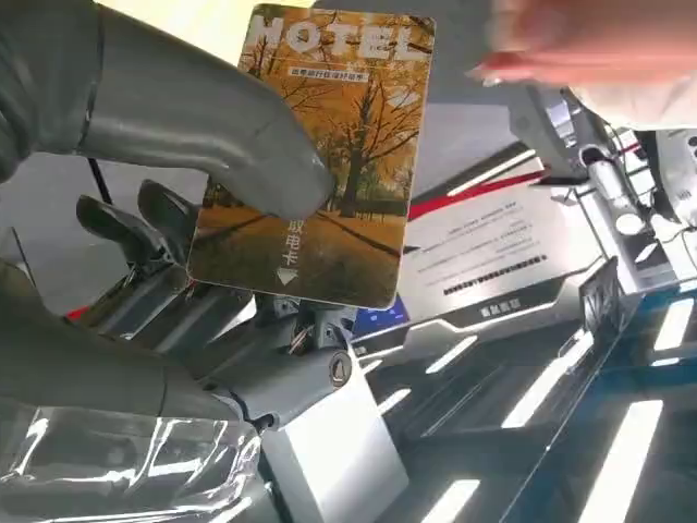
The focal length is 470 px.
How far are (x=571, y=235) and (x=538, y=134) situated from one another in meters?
2.701

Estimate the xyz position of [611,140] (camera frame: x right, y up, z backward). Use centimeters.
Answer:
(99.6, 46.2, -185.2)

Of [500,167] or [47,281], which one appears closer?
[47,281]

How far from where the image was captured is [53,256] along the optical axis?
2881 mm

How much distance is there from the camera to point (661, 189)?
5.693ft

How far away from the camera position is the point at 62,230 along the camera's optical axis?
8.615 ft

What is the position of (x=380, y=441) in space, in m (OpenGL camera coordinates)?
(0.263, -1.508, -3.944)

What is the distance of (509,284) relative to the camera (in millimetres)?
5962

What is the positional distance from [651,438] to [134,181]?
321.7 cm

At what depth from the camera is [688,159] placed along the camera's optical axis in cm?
165.7

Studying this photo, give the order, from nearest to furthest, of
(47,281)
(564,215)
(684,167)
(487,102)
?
(684,167) < (47,281) < (487,102) < (564,215)

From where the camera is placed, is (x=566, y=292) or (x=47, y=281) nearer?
(x=47, y=281)

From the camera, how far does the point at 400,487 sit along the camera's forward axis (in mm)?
3909

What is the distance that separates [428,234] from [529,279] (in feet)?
4.587

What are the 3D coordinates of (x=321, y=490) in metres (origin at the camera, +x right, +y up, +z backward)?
(-0.200, -1.689, -3.435)

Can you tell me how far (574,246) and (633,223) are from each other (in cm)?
391.5

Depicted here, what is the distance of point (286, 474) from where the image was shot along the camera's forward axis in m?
3.601

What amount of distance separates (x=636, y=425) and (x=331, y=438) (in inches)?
79.93

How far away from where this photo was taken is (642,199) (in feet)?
6.023

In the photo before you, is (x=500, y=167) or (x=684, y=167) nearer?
(x=684, y=167)

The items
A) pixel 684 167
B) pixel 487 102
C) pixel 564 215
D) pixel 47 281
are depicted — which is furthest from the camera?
pixel 564 215

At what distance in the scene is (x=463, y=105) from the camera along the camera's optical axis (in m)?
3.994

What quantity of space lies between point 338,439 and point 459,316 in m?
3.231
